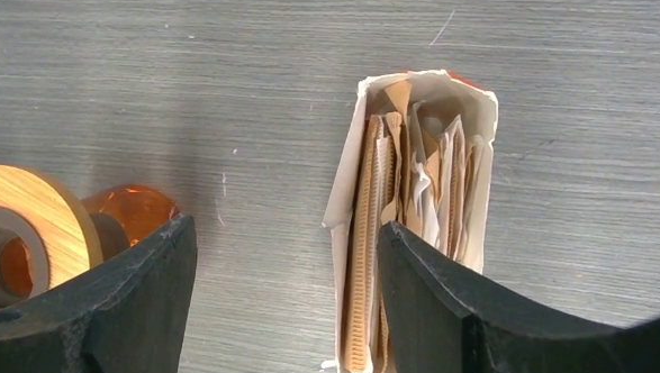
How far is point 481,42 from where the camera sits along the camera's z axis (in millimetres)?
329

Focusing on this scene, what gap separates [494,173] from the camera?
1.089 ft

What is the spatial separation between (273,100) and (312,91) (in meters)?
0.028

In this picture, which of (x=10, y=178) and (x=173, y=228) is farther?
(x=10, y=178)

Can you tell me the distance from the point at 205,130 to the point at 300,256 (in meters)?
0.114

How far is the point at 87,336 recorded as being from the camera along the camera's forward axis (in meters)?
0.070

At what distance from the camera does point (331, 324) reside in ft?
1.121

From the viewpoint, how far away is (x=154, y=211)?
1.097ft

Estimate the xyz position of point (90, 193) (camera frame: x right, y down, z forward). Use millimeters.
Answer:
(-183, 6, 357)

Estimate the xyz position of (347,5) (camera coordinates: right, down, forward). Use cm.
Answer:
(1.2, -12.7, 33.7)

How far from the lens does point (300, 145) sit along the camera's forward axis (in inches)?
13.45

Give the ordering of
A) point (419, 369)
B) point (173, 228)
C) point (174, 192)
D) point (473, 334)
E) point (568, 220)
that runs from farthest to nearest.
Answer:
1. point (174, 192)
2. point (568, 220)
3. point (173, 228)
4. point (419, 369)
5. point (473, 334)

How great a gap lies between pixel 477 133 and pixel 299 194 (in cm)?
15.3

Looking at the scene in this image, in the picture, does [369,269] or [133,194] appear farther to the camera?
[133,194]

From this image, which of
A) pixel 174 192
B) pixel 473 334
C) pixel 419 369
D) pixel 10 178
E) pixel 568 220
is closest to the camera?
pixel 473 334

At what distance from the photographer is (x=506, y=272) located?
33.1 cm

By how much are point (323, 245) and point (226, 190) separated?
8.0 centimetres

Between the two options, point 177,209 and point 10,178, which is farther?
point 177,209

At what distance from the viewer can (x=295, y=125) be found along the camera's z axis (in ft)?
1.122

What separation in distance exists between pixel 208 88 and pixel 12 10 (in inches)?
6.94

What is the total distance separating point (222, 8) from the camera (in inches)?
13.61

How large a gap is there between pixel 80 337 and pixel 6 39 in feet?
1.290

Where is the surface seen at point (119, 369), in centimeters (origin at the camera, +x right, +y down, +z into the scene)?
(-3.7, 3.2, 8.3)
